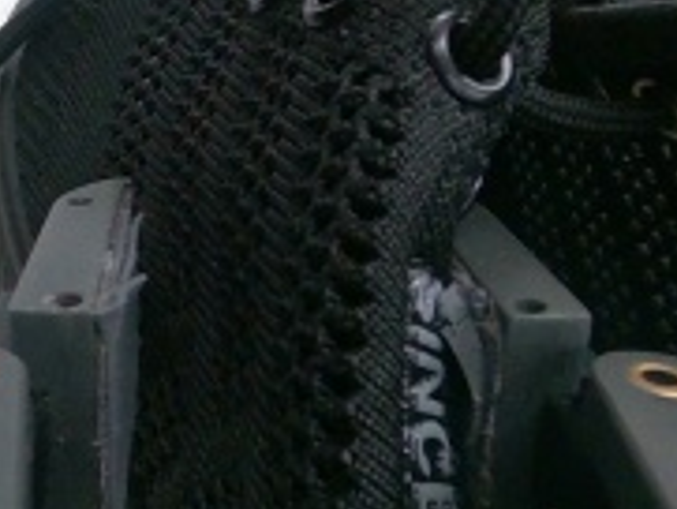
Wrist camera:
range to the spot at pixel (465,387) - 9 centimetres
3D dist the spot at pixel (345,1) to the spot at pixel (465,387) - 5 centimetres
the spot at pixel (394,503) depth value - 8 centimetres
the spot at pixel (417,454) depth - 9 centimetres
